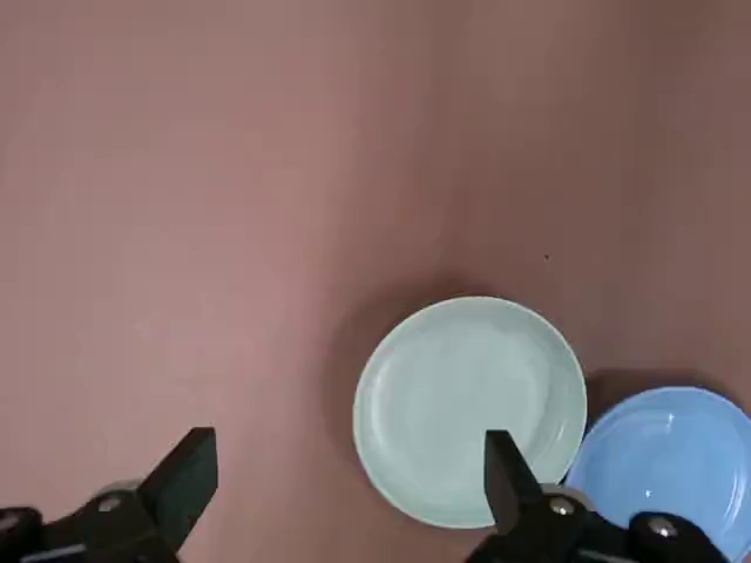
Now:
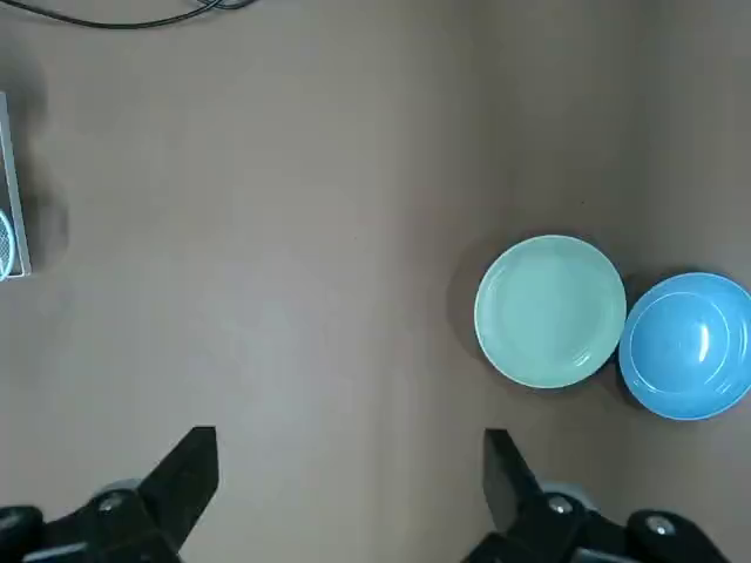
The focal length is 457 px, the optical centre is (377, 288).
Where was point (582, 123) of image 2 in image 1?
[553, 140]
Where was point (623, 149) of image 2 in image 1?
[607, 187]
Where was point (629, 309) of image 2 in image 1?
[590, 424]
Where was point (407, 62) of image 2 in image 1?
out of view
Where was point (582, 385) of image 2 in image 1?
hidden
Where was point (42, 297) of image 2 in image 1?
out of view
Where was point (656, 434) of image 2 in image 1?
out of view
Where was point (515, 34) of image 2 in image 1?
out of view
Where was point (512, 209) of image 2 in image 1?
[434, 251]
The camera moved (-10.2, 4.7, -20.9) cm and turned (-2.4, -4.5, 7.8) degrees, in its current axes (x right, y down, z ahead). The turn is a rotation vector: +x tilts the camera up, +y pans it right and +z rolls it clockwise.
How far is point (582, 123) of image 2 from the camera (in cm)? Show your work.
Match in image 1: (553, 140)
Lens distortion: small
Corrected for the turn = (553, 140) rotated by (2.4, 4.5, -7.8) degrees = (574, 87)
Shift in y = 87 - 123 = -36 px
Pixels from centre = 87 - 288 = -201 px
Depth = (focal length × move down - pixels from centre × move ahead) / shift = (457 × 4.7 - (-201) × (-20.9)) / (-36) = (2147.9 - 4200.9) / (-36) = -2053 / (-36) = 57.0 cm
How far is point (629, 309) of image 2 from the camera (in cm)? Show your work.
Match in image 1: (590, 424)
Lens distortion: small
Corrected for the turn = (590, 424) rotated by (2.4, 4.5, -7.8) degrees = (649, 375)
Shift in y = 375 - 309 = 66 px
Pixels from centre = 375 - 288 = 87 px
Depth = (focal length × move down - pixels from centre × move ahead) / shift = (457 × 4.7 - 87 × (-20.9)) / 66 = (2147.9 - (-1818.3)) / 66 = 3966.2 / 66 = 60.1 cm
